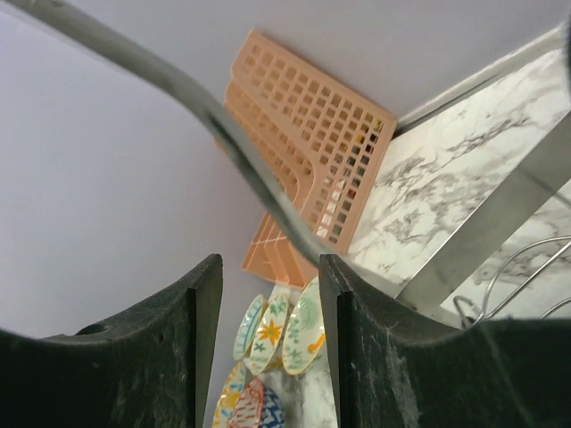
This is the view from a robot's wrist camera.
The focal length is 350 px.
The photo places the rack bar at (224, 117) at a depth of 191 mm.
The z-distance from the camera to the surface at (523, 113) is 315 mm.
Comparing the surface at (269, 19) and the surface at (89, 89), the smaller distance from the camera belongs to the surface at (269, 19).
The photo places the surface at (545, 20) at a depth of 347 mm.
